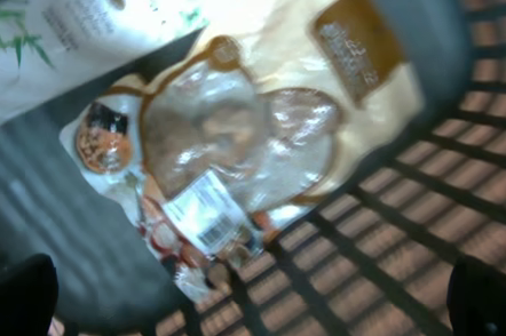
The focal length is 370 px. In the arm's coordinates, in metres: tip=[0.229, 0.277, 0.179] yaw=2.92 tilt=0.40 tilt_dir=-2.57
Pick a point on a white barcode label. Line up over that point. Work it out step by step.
White barcode label: pixel (205, 214)
Going straight down, the gripper lands at: (182, 161)
Gap right in the image: about 0.013 m
Gap up in the image: about -0.035 m
Image right, in the arm's axes = (cos(yaw), sin(yaw)) = (cos(2.92), sin(2.92)) = (-0.976, 0.220)
Image up, in the arm's axes = (-sin(yaw), cos(yaw)) = (-0.220, -0.976)
Move = gap right * image right + gap up * image up = 0.013 * (-0.976, 0.220) + (-0.035) * (-0.220, -0.976) = (-0.005, 0.037) m
New position = tip + move = (0.229, 0.277) + (-0.005, 0.037) = (0.224, 0.314) m
Length of the move = sqrt((-0.005)^2 + 0.037^2) = 0.037 m
Already lined up (within 0.02 m)? 0.037 >= 0.02, so no
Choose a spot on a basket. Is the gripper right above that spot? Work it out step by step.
Basket: pixel (485, 188)
Going straight down, the gripper lands at: (182, 161)
Gap right in the image: about 0.169 m
Gap up in the image: about -0.013 m
Image right, in the arm's axes = (cos(yaw), sin(yaw)) = (cos(2.92), sin(2.92)) = (-0.976, 0.220)
Image up, in the arm's axes = (-sin(yaw), cos(yaw)) = (-0.220, -0.976)
Move = gap right * image right + gap up * image up = 0.169 * (-0.976, 0.220) + (-0.013) * (-0.220, -0.976) = (-0.162, 0.050) m
New position = tip + move = (0.229, 0.277) + (-0.162, 0.050) = (0.067, 0.327) m
Length of the move = sqrt((-0.162)^2 + 0.050^2) = 0.170 m
Lined up (within 0.02 m)? 0.170 >= 0.02, so no
